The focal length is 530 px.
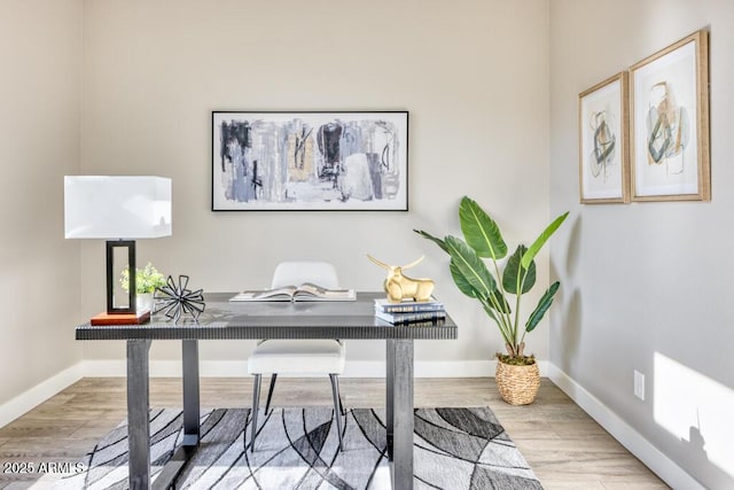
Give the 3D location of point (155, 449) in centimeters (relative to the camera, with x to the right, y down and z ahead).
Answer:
(-102, 99, 254)

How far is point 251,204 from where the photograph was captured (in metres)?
3.64

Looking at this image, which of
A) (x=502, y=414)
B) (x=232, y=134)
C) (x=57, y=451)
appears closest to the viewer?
(x=57, y=451)

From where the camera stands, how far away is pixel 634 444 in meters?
2.49

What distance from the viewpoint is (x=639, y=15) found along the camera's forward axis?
8.16 ft

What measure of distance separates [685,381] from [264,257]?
2.59 metres

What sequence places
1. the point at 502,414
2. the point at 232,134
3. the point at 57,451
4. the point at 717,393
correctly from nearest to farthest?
the point at 717,393
the point at 57,451
the point at 502,414
the point at 232,134

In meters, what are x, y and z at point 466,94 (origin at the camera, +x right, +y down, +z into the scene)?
(0.69, -1.05, 3.66)

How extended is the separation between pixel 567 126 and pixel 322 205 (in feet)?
5.56

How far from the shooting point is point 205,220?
12.0 feet

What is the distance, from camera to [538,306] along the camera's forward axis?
3213 mm

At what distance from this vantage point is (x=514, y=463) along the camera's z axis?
2.39 metres

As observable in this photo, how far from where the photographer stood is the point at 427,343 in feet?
12.1

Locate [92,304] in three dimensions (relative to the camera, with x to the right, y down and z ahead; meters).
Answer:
(-1.95, 0.42, 3.73)

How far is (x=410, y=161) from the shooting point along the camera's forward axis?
3.66m

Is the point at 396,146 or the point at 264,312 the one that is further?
the point at 396,146

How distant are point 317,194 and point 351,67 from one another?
92cm

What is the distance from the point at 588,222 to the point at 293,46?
2.27m

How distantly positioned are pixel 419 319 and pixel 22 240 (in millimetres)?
2488

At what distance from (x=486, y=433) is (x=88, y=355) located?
2.79m

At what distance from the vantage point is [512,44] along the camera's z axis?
3652mm

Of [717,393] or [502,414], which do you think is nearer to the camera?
[717,393]
